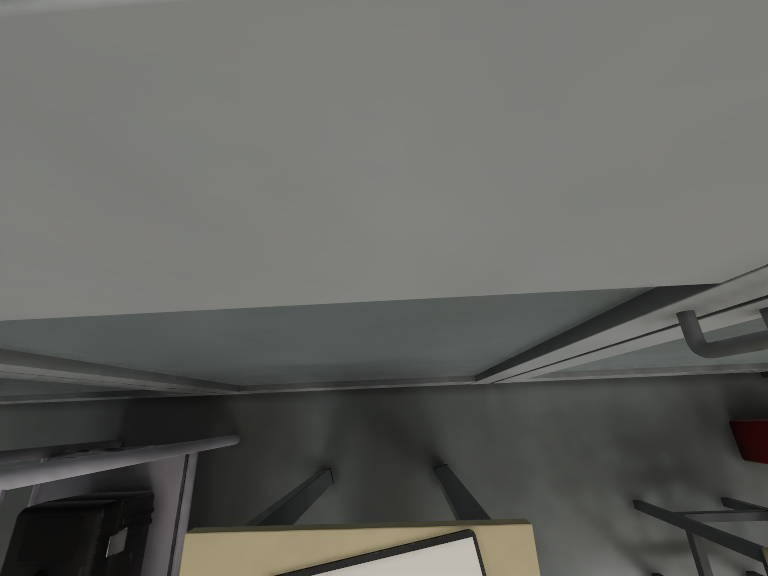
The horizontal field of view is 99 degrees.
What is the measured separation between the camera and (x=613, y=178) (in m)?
0.129

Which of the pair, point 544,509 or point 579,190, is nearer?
point 579,190

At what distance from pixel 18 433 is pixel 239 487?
35.05 inches

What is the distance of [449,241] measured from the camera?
0.567 feet

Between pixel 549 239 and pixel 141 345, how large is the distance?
540mm

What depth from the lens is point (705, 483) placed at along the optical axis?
3.521 feet

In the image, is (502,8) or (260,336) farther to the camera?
(260,336)

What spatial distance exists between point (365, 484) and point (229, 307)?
1.081 m

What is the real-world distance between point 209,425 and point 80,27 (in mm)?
1397

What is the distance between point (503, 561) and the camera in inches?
17.74

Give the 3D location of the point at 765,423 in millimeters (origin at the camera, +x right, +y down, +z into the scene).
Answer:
(1168, 415, 1013)

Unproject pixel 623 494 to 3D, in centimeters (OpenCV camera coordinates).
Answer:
(77.7, 67.0, 107.4)

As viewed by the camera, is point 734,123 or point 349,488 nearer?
point 734,123

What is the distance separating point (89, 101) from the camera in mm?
90

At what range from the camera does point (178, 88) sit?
0.087 metres

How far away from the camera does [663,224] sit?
0.540 feet

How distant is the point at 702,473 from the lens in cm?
108.3

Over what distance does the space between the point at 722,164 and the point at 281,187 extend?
16.6 cm

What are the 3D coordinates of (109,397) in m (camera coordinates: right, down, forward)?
(-0.956, 0.381, 1.153)

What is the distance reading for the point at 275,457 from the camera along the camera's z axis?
3.828 ft

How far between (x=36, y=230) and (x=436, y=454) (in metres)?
1.210

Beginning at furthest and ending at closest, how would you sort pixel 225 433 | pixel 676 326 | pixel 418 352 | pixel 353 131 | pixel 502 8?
pixel 225 433, pixel 418 352, pixel 676 326, pixel 353 131, pixel 502 8

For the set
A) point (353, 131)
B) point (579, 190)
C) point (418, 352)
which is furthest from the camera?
point (418, 352)
